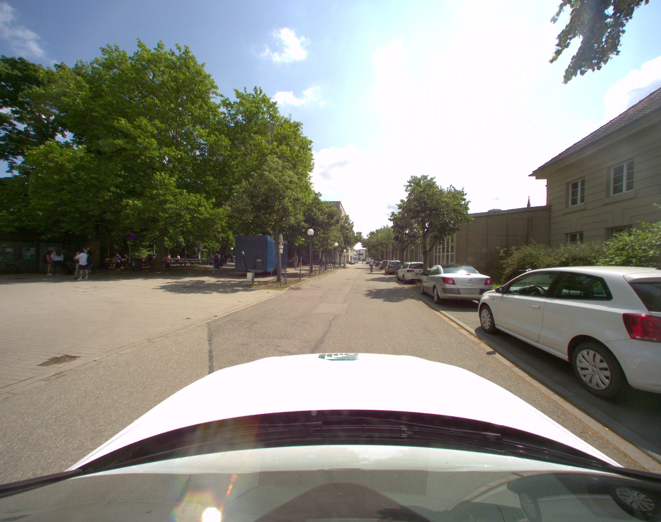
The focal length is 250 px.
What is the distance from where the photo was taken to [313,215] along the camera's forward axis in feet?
71.3

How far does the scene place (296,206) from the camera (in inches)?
606

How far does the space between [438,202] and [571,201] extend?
9427mm

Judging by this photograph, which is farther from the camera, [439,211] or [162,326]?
[439,211]

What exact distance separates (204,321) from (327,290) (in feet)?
24.6

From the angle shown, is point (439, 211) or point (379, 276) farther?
point (379, 276)

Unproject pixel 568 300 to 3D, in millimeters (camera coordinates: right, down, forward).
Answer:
(3065, 526, 3255)

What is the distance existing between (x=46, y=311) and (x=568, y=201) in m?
24.4

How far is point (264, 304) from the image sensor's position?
8758 mm

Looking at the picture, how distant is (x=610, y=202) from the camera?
12.6m

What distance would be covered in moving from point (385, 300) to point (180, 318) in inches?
275

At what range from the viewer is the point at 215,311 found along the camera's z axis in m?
7.46

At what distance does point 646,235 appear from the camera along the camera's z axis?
20.2 feet

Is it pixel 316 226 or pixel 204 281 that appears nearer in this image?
pixel 204 281

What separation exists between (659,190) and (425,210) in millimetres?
9312

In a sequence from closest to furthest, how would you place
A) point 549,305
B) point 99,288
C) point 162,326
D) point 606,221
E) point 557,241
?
point 549,305
point 162,326
point 99,288
point 606,221
point 557,241

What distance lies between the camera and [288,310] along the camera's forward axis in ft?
25.3

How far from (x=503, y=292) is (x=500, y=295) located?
0.24ft

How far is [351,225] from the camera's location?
165 ft

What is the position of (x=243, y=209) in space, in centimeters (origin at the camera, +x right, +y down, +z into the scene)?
(-503, -272, 1356)

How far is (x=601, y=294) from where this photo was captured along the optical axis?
2.84 metres

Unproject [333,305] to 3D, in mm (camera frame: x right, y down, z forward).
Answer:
(-44, 1591, 8634)

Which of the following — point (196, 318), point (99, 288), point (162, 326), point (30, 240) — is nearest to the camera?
point (162, 326)
